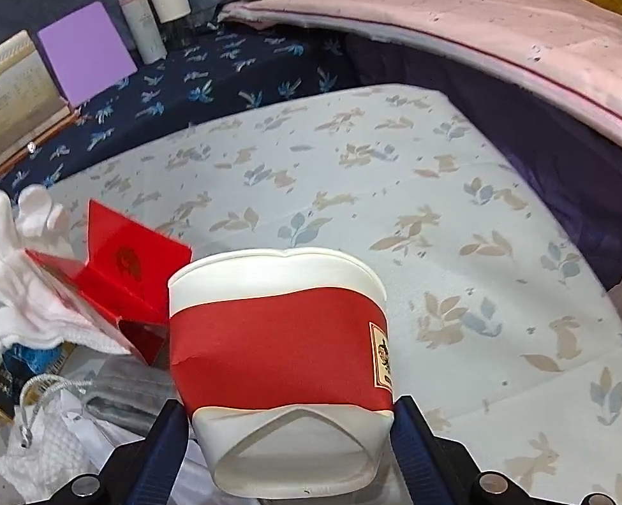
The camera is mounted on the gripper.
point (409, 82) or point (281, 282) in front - Point (281, 282)
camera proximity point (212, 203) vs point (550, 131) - Point (212, 203)
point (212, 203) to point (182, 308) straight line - 16 centimetres
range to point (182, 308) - 14 centimetres
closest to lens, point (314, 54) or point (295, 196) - Point (295, 196)
